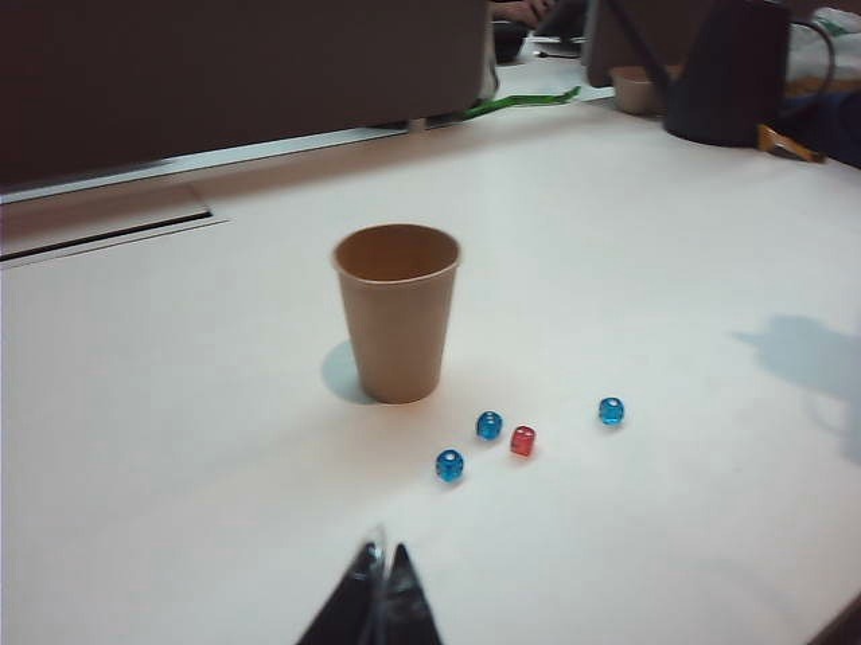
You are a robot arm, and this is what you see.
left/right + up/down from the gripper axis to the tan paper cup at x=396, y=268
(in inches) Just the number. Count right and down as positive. -0.9, 3.1
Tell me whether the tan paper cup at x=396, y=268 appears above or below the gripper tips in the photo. above
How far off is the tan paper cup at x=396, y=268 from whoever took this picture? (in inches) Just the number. 15.4
